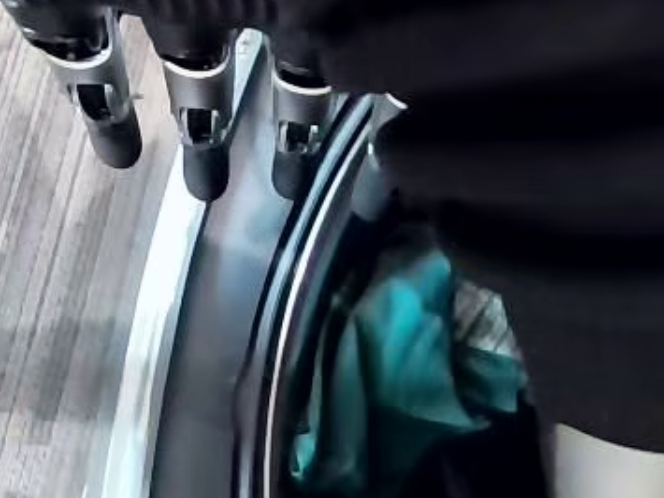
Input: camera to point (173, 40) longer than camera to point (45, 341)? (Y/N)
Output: N.
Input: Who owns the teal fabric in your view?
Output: I can't tell who owns it from what I see.
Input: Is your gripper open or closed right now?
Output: My gripper looks open, with its fingers extended and spread apart.
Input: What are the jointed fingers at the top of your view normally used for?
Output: Grasping and handling objects.
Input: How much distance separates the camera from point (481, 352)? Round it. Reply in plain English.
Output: It's 36 centimeters away.
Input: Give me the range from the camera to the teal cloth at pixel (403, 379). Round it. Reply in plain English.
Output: Roughly 33 centimeters from the viewpoint.
